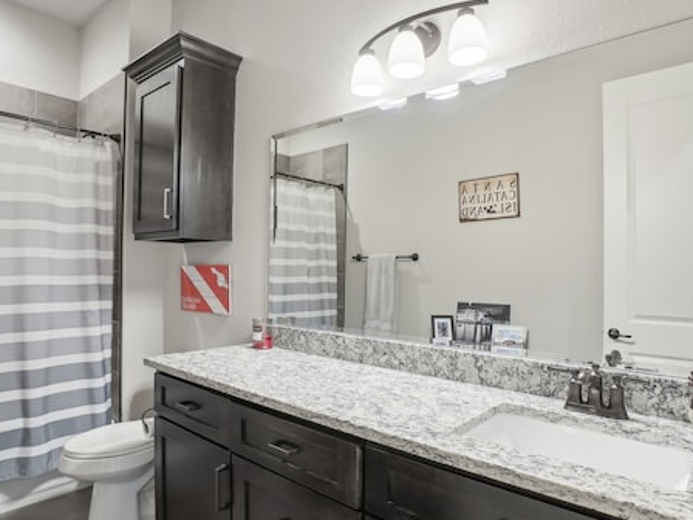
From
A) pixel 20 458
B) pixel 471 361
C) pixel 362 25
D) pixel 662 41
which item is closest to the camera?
pixel 662 41

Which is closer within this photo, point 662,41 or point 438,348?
point 662,41

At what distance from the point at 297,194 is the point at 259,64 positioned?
715mm

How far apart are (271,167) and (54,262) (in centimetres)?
131

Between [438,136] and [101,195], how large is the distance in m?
2.01

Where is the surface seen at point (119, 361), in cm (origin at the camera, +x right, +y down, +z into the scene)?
(-131, 59, 268)

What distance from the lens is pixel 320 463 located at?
113cm

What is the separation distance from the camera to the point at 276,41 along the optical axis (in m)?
2.23

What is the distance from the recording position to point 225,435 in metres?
1.42

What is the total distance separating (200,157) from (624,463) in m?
2.06

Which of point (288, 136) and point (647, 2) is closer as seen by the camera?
point (647, 2)

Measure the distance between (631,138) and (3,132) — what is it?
274cm

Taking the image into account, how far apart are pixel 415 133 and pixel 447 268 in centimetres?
51

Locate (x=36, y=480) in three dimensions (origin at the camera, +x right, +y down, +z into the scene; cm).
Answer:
(-167, 119, 249)

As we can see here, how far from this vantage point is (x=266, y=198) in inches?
88.1

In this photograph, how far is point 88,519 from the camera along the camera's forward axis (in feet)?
7.23

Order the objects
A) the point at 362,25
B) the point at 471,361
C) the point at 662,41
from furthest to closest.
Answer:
the point at 362,25, the point at 471,361, the point at 662,41

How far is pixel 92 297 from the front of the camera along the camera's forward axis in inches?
102

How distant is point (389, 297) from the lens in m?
1.77

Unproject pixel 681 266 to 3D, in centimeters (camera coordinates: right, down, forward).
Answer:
(83, 2, 113)

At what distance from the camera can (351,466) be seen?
105 centimetres

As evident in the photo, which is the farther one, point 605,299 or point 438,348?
point 438,348

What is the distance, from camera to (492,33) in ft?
4.92
